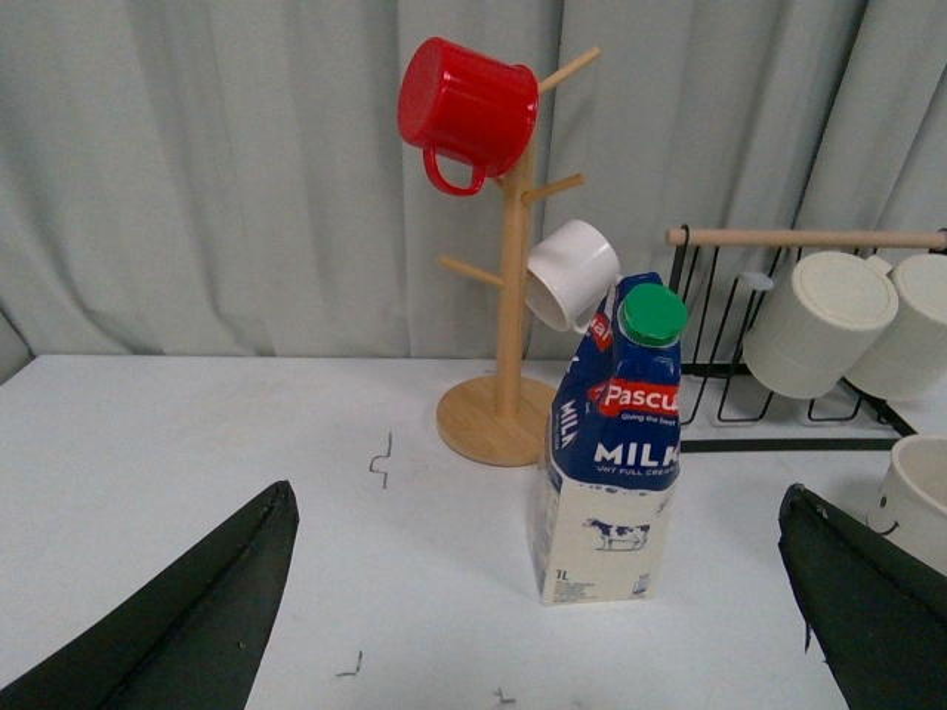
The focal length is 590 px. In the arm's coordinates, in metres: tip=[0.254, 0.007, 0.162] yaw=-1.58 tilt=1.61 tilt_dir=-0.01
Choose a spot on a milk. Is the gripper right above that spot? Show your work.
Milk: at (610, 445)
Where the gripper would land: below the picture
Gap right in the picture ≈ 0.066 m
Gap up in the picture ≈ 0.172 m
Picture right, in the arm's axes = (cos(yaw), sin(yaw)) = (cos(-1.58), sin(-1.58)) = (-0.009, -1.000)
Picture up, in the arm's axes = (-sin(yaw), cos(yaw)) = (1.000, -0.009)
Move = gap right · picture right + gap up · picture up = 0.066 · (-0.009, -1.000) + 0.172 · (1.000, -0.009) = (0.171, -0.068) m
Goal = tip + move = (0.254, 0.007) + (0.171, -0.068) = (0.425, -0.061) m
Distance to move = √(0.171² + (-0.068)²) = 0.184 m
Lined up (within 0.02 m)? 0.184 ≥ 0.02, so no
